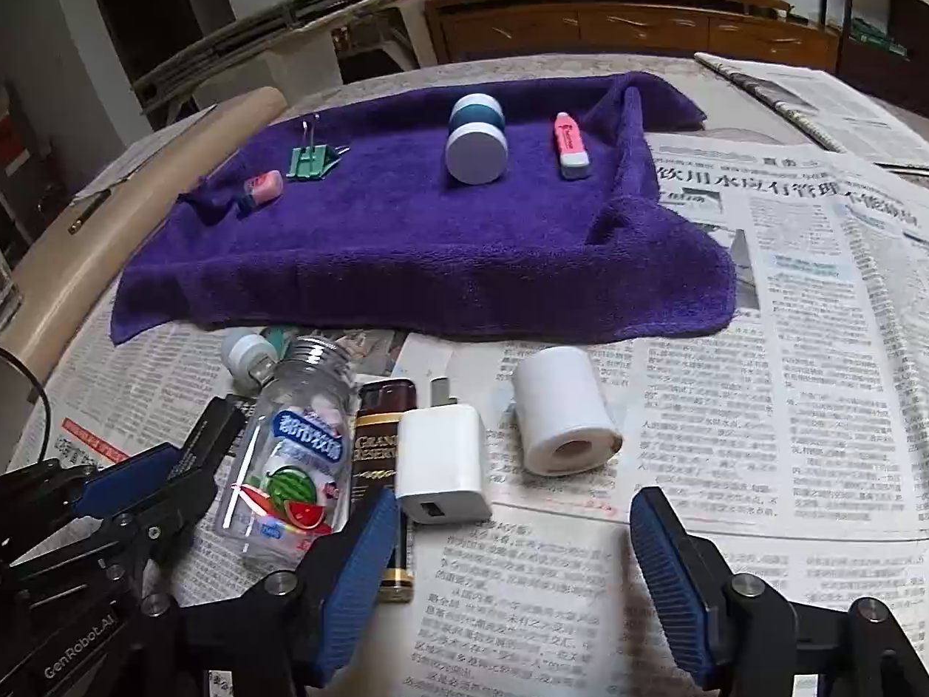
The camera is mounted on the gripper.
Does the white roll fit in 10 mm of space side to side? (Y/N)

N

